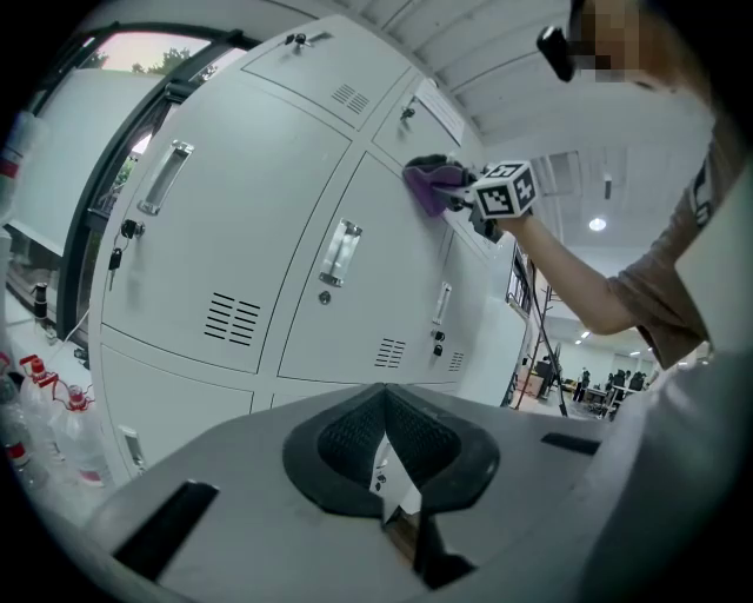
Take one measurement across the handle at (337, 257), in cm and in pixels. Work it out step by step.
Actual size ≈ 10.9 cm
Opposite edges: (328, 283), (352, 222)
Size in pixels = √((352 − 328)² + (283 − 222)²) = 66 px
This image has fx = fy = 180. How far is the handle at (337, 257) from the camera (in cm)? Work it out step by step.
Distance from the camera = focal length × actual size ÷ size in pixels = 180 × 10.9 ÷ 66 = 29.7 cm
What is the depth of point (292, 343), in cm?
25.4
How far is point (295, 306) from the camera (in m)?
0.251
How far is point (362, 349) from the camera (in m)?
0.326
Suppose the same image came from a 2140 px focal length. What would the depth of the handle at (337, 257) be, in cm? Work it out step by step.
Distance from the camera = focal length × actual size ÷ size in pixels = 2140 × 10.9 ÷ 66 = 353.4 cm
